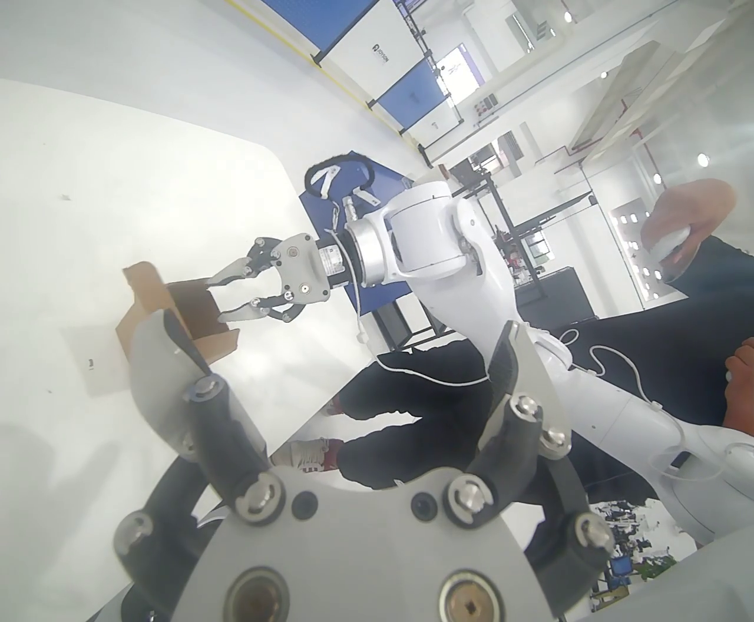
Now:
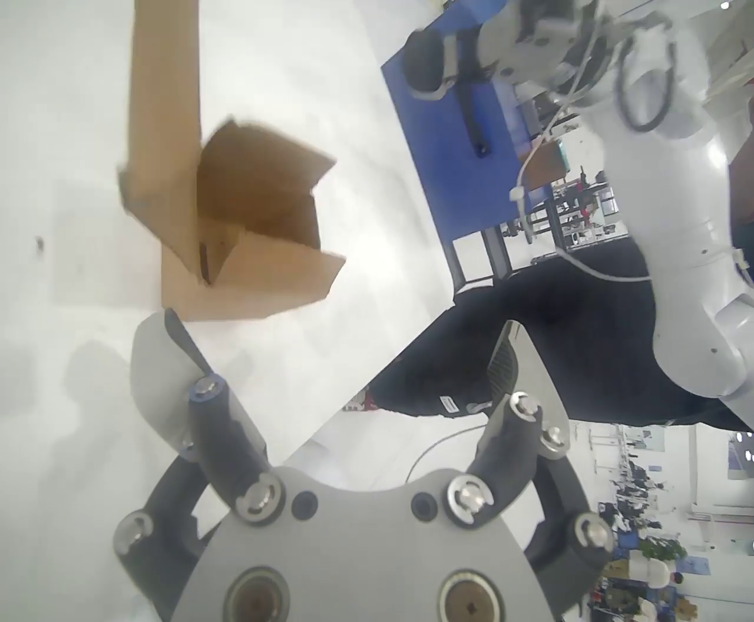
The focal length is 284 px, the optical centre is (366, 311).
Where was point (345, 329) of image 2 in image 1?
[277, 391]
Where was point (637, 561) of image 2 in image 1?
[636, 584]
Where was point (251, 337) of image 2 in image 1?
hidden
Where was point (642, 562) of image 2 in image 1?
[640, 584]
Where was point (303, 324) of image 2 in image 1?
[245, 390]
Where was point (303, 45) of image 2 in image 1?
[238, 202]
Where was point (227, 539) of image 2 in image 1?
on the gripper
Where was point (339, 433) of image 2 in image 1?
hidden
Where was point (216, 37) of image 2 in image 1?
[179, 215]
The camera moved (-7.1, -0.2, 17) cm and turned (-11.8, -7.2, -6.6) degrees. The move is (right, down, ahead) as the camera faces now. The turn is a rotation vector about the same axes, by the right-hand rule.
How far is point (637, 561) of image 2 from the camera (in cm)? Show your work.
In image 1: (636, 584)
Lens distortion: too large to triangulate
Depth by eye ≈ 415.7 cm
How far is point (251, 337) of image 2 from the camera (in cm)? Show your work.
In image 1: hidden, so can't triangulate
Depth by eye ≈ 23.6 cm
